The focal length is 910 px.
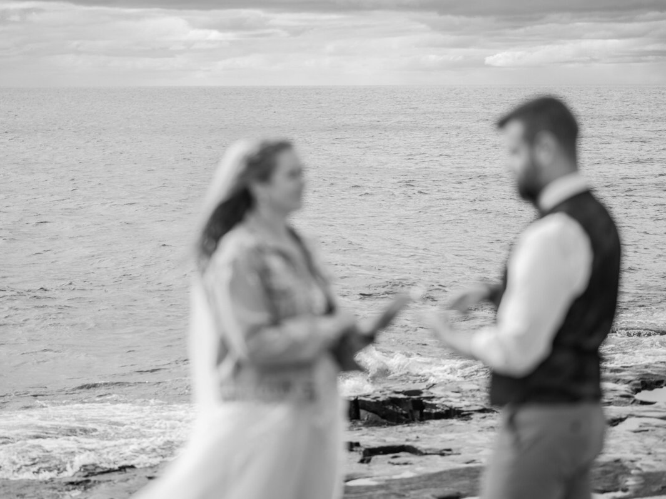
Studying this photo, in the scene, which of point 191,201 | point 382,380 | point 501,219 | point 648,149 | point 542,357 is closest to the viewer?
point 542,357

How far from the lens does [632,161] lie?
6704 cm

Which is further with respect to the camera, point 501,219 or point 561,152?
point 501,219

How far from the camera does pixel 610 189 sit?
50193mm

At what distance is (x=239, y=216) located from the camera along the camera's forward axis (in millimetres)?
3522

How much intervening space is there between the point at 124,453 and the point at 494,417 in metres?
4.44

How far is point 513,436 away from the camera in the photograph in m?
3.43

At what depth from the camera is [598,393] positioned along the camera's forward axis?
3.44 meters

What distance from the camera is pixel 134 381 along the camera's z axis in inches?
649

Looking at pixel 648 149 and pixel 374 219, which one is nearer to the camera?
pixel 374 219

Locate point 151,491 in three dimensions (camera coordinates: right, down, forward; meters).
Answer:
(-0.75, 0.99, 3.71)

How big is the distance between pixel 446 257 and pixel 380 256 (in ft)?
7.37

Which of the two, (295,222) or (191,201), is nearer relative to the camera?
(295,222)

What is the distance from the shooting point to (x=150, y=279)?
27.6 meters

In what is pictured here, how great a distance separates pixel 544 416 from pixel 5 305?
22.4m

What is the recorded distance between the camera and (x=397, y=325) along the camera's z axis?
774 inches

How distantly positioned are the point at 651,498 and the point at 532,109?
429 cm

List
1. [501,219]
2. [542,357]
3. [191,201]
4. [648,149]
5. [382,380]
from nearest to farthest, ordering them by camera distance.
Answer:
[542,357]
[382,380]
[501,219]
[191,201]
[648,149]

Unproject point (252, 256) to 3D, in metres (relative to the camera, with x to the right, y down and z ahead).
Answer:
(-0.30, 0.03, 3.36)

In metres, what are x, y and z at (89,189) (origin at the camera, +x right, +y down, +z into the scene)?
(-14.66, -3.63, 54.38)

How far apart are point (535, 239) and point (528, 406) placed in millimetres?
662

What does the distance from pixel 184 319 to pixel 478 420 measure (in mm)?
13849

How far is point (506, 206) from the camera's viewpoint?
145 feet
